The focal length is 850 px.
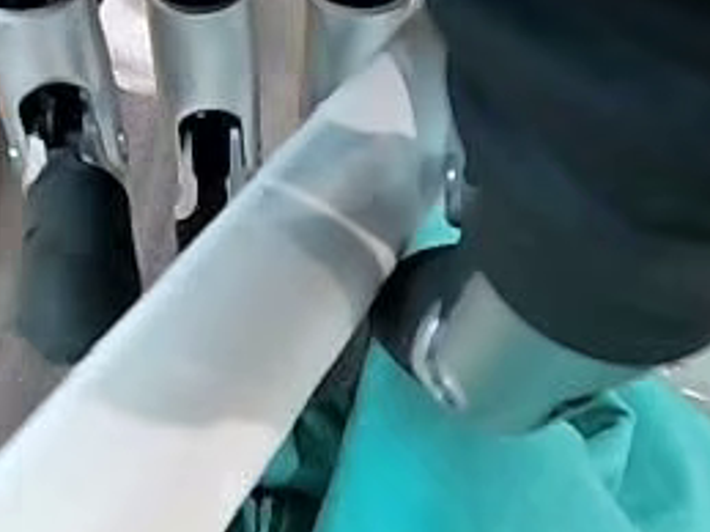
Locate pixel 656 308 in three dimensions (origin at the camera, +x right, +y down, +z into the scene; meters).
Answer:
(0.026, 0.004, 0.077)

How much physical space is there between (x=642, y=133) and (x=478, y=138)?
0.018 meters

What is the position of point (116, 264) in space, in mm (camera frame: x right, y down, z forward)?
(-36, 0, 125)

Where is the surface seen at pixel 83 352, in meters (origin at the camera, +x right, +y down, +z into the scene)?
(-0.038, 0.012, 0.117)

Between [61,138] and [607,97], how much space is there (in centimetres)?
9.8

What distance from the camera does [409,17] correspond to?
126 millimetres

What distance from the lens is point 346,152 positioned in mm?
113

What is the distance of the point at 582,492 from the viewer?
0.155 m

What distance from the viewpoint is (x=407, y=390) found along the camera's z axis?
0.151 metres

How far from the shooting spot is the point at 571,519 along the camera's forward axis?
153mm

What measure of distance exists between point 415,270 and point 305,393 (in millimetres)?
24

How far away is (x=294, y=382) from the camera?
0.328 ft

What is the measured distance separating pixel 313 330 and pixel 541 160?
0.043 m

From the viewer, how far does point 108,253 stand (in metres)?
0.125

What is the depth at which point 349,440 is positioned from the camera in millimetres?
147

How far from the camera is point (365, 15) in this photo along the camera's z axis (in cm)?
12.4

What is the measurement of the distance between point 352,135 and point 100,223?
4.1 centimetres
